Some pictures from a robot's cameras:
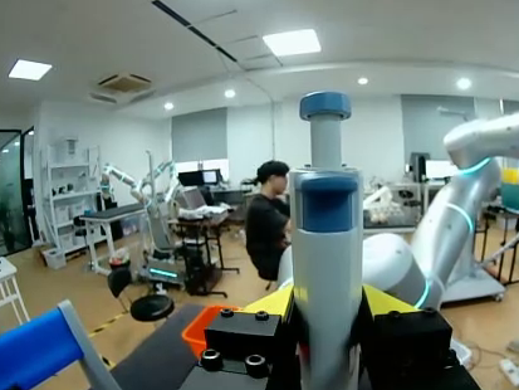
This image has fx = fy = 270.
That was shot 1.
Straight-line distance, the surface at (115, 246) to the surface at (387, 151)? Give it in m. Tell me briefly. Roughly 5.44 metres.
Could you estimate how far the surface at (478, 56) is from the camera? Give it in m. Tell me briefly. About 2.34 metres from the camera.
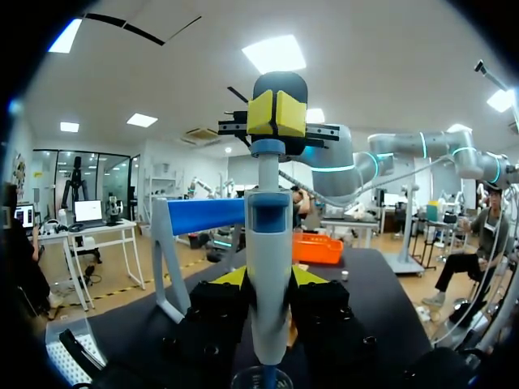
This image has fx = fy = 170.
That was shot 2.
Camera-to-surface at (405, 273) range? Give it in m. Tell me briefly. Roughly 1.69 metres from the viewpoint.
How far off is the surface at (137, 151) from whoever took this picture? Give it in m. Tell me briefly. The camera is 4.00 metres from the surface at (137, 151).
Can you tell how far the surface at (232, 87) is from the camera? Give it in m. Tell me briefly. 2.10 metres.
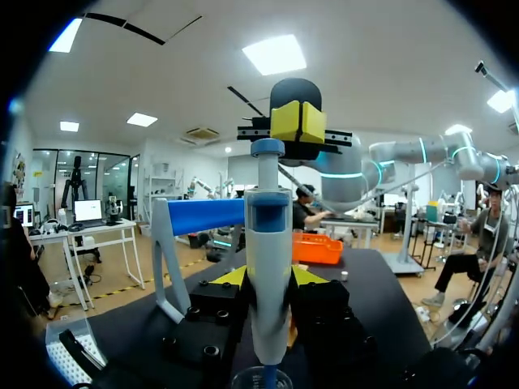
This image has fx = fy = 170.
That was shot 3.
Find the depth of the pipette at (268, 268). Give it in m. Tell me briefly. It's roughly 0.09 metres from the lens.
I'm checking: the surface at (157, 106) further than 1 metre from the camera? Yes
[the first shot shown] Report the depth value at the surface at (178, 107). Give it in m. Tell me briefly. About 5.22 metres from the camera.
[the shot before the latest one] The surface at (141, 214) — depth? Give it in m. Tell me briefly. The surface at (141, 214) sits about 3.90 metres away.
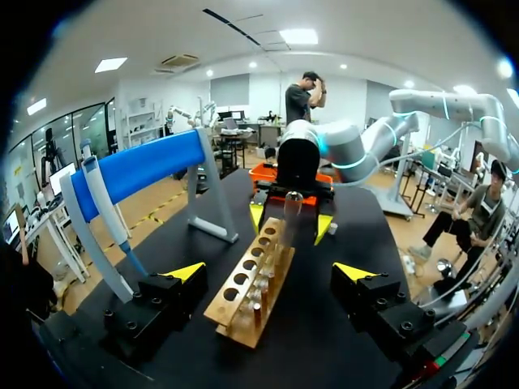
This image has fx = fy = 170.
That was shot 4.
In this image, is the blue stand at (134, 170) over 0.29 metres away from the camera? No
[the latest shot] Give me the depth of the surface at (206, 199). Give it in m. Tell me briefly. Approximately 0.60 metres.
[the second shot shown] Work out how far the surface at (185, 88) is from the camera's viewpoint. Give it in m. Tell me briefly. It's 1.97 metres away.
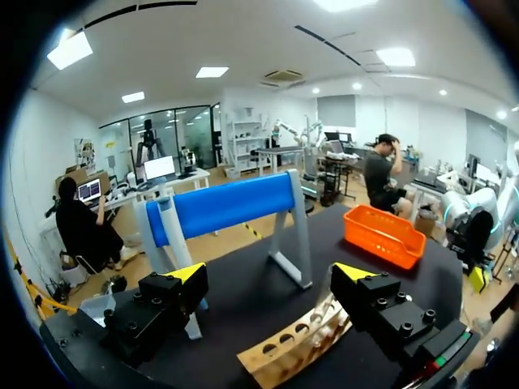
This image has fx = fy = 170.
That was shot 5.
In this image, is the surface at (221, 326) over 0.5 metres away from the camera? No
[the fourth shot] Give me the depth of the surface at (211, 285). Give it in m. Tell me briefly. Looks like 0.30 metres.
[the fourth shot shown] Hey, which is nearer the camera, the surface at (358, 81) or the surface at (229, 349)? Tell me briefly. Going with the surface at (229, 349).
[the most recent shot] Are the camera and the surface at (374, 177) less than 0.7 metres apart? No
